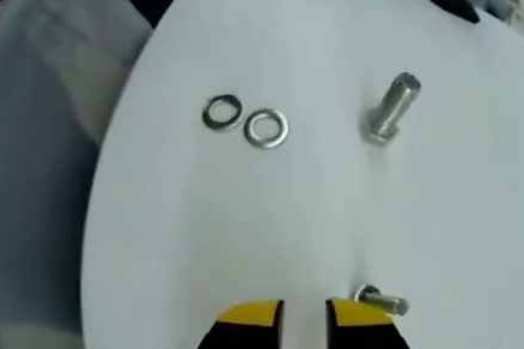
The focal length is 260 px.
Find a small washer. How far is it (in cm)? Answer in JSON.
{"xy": [266, 113], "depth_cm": 20.0}
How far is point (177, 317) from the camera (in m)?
0.145
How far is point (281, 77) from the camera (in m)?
0.215
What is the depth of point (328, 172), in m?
0.189
